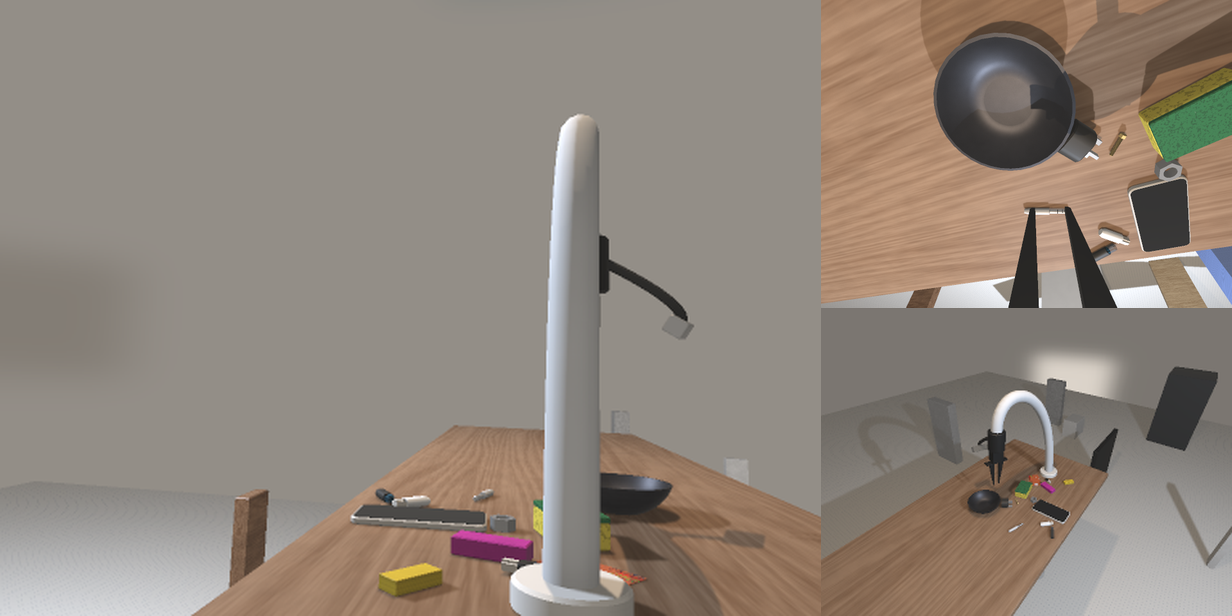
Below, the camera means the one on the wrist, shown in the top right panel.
Distance (the sponge located at 1191,117, the plug located at 1080,142) (cm)	10.8
measured depth of the phone located at 1161,214 (cm)	30.9
distance from camera to the bolt located at 1118,143 (cm)	25.4
the sponge located at 1191,117 range from camera (cm)	20.3
farther of the plug located at 1080,142 and the nut located at 1169,173	nut
